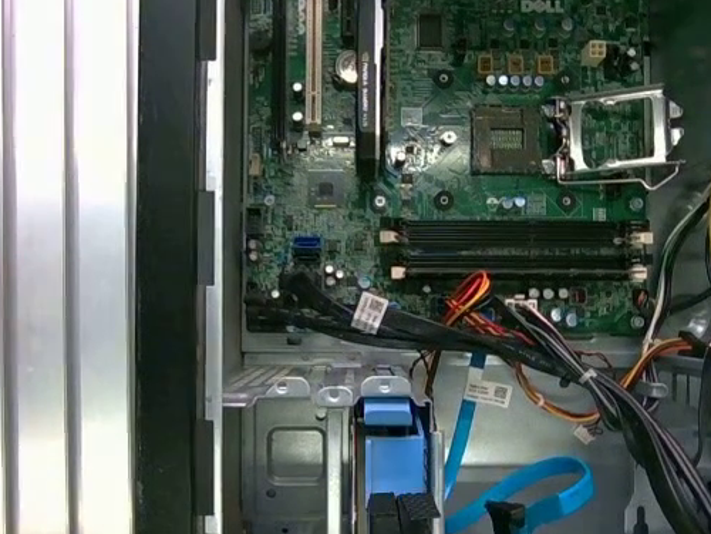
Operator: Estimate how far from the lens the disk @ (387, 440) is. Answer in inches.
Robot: approximately 7.7 inches
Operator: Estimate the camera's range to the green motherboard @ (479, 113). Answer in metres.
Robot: approximately 0.347 metres
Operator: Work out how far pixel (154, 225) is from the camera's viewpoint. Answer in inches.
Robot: approximately 7.2 inches
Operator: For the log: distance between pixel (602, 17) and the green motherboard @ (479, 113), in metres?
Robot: approximately 0.097 metres
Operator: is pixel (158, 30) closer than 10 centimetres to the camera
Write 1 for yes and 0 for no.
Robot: 0
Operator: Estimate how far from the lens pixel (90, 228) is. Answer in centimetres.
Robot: approximately 36.0 centimetres
